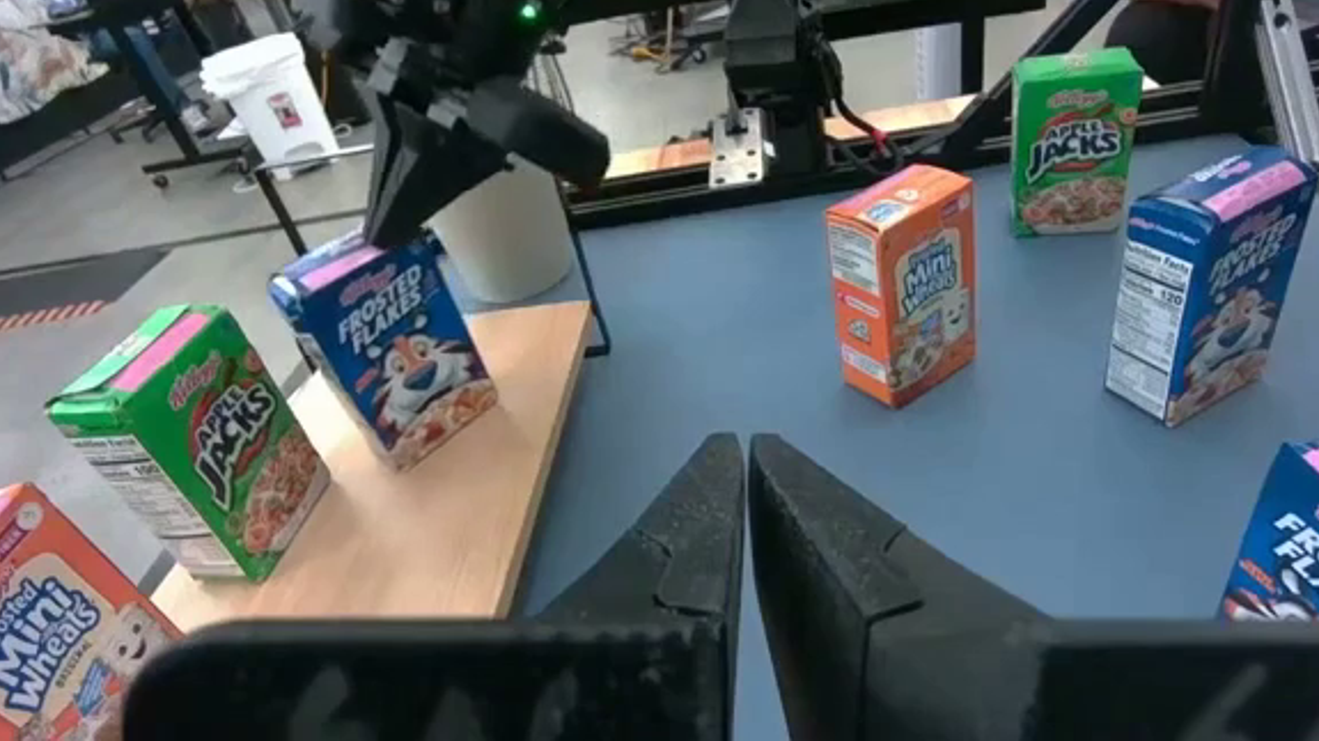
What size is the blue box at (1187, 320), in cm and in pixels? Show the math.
Physical size ≈ 13.3 cm
Edges: (1160, 418), (1235, 156)
Apparent size = √((1235 - 1160)² + (418 - 156)²) = 273 px
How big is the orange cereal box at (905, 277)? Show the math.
Physical size ≈ 12.9 cm
Edges: (897, 174), (915, 396)
Apparent size = √((915 - 897)² + (396 - 174)²) = 223 px
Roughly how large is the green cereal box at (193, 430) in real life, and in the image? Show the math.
Physical size ≈ 12.6 cm
Edges: (120, 342), (288, 542)
Apparent size = √((288 - 120)² + (542 - 342)²) = 261 px
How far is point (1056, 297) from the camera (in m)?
0.492
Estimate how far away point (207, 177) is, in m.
3.759
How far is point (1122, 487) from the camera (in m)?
0.365
